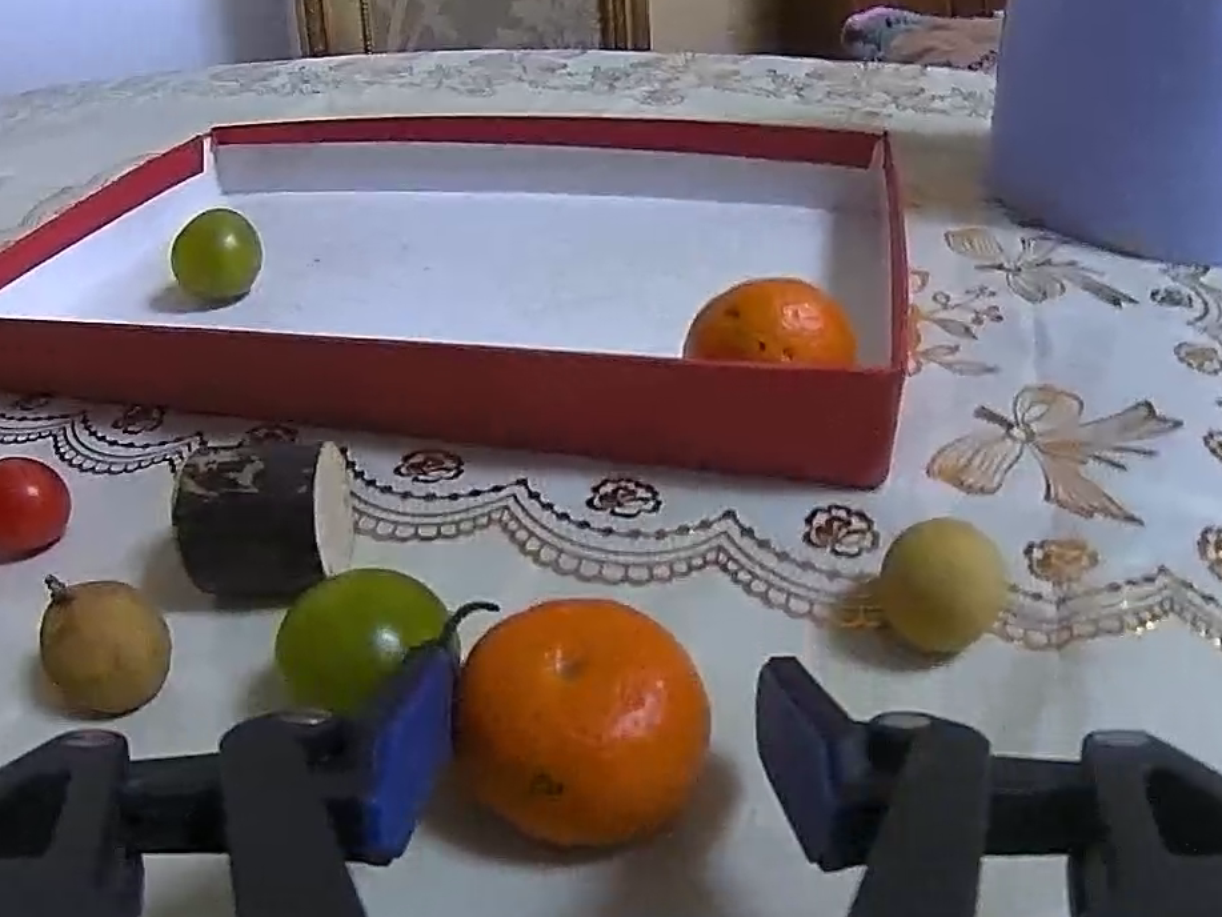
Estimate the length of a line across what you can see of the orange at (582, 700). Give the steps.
Actual size ≈ 4.3 cm
Edge pixels: (582, 599), (582, 847)
Size in pixels = 847 - 599 = 248 px
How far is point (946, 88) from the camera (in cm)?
59.3
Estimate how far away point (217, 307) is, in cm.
35.4
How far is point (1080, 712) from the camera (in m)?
0.177
